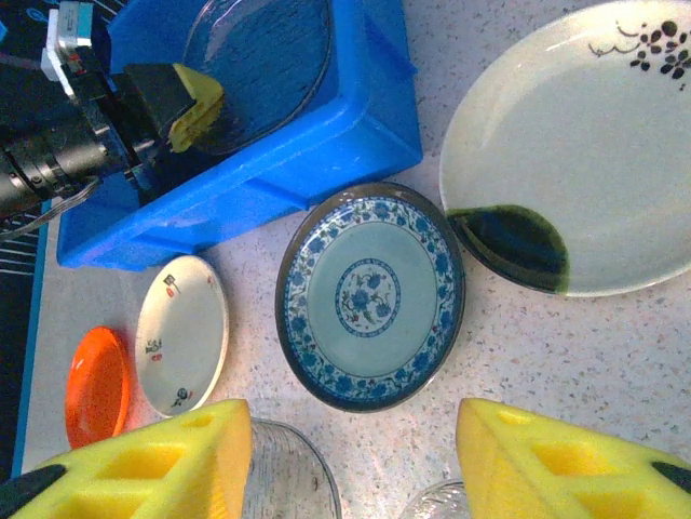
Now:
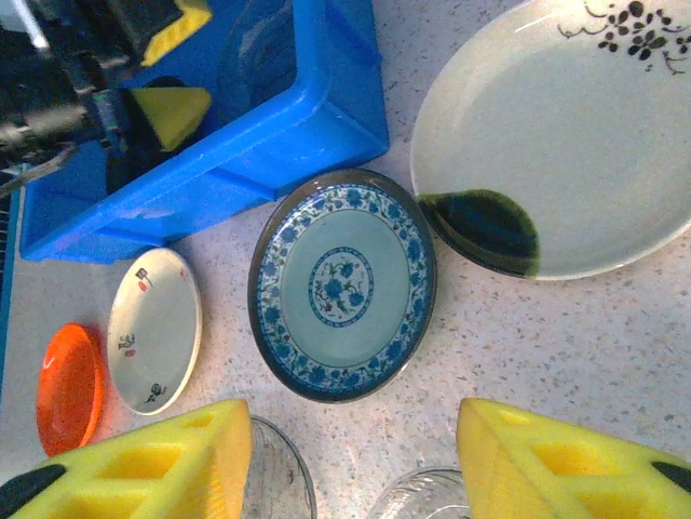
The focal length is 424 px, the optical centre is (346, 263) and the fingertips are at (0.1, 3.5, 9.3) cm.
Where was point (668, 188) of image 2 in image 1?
out of view
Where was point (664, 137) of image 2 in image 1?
out of view
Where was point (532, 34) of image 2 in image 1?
[563, 52]
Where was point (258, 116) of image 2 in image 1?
[299, 128]
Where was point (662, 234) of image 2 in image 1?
out of view
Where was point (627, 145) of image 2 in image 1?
[660, 163]
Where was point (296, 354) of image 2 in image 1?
[322, 362]
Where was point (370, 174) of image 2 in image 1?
[399, 188]
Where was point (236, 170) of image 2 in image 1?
[271, 179]
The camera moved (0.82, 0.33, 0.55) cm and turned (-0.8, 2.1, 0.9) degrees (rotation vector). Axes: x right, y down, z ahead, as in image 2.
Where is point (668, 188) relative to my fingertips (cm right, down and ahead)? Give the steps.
In image 1: out of view, so can't triangulate
Depth by eye ≈ 19.0 cm
Right of the camera ≈ 14.6 cm
Down from the camera ≈ -3.4 cm
Offset = (right, down, depth) - fingertips = (14.6, -3.4, 19.0) - (0.1, 3.5, 9.3) = (14.5, -6.9, 9.7) cm
Between the fingers? no
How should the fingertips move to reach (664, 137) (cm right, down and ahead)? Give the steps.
In image 1: out of view, so can't triangulate
Depth by eye ≈ 19.4 cm
Right of the camera ≈ 14.7 cm
Down from the camera ≈ -5.8 cm
Offset = (right, down, depth) - fingertips = (14.7, -5.8, 19.4) - (0.1, 3.5, 9.3) = (14.6, -9.3, 10.1) cm
Between the fingers? no
